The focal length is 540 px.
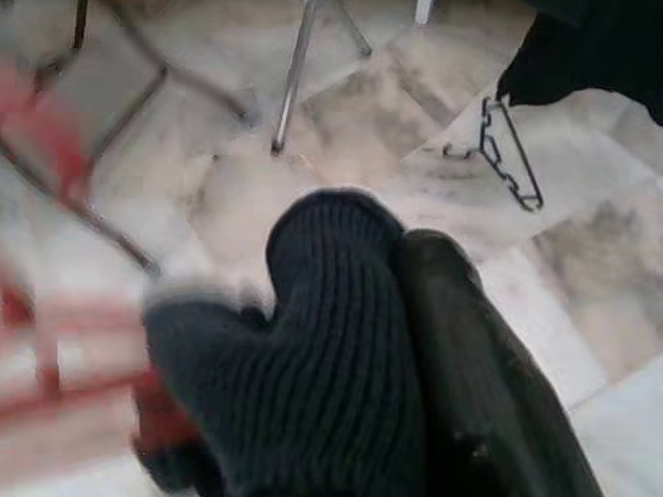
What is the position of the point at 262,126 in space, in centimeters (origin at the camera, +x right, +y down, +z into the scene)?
(-15.7, -27.8, 122.4)

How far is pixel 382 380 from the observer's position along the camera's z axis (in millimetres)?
59

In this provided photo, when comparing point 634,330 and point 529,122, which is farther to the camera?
point 529,122

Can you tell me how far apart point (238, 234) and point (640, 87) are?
2.562 ft

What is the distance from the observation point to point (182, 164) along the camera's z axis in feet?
3.79

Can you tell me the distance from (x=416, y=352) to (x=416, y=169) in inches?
43.94

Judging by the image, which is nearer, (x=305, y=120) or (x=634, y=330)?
(x=634, y=330)

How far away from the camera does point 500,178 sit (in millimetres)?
1138

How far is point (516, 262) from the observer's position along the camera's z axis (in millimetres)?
1020

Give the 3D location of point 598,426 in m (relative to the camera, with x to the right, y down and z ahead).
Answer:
(0.423, 0.284, 0.859)

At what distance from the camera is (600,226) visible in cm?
106.6

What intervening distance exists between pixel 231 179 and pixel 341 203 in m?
1.07

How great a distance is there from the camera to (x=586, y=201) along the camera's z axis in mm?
1103

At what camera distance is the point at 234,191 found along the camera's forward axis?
1.11 meters

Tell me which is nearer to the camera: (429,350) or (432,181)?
(429,350)

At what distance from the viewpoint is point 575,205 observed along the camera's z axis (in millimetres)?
1096

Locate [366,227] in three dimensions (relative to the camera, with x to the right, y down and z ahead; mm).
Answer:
(5, -3, 83)

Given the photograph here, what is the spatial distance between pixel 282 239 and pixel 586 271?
1.04 metres

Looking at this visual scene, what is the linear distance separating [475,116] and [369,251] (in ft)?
4.11

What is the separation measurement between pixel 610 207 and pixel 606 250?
11.0 centimetres

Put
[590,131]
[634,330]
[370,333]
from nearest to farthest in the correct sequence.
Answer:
[370,333] < [634,330] < [590,131]

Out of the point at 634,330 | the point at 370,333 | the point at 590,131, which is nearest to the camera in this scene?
the point at 370,333

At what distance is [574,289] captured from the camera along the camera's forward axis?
98.8 cm
